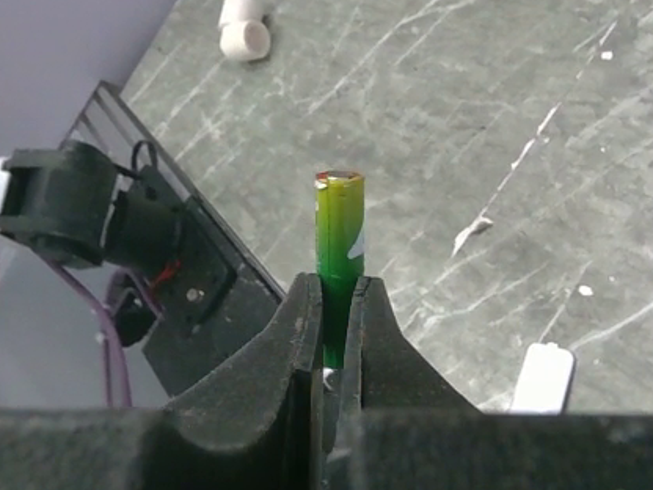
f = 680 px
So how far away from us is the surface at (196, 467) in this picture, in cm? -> Roughly 4.3 cm.
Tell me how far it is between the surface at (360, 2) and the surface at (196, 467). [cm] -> Looks like 55.2 cm.
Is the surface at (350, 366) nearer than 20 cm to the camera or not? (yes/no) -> Yes.
